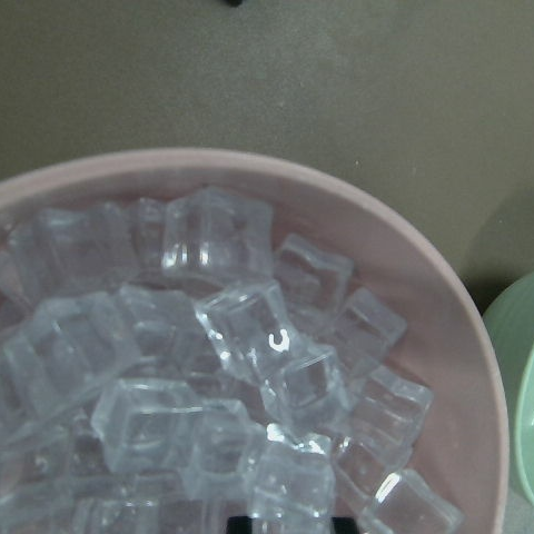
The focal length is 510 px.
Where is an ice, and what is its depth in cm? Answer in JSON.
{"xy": [312, 275], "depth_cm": 16.0}
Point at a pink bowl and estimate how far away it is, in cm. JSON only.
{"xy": [445, 353], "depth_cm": 16.2}
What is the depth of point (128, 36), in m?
0.190
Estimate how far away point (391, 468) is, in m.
0.177
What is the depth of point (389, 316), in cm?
16.8
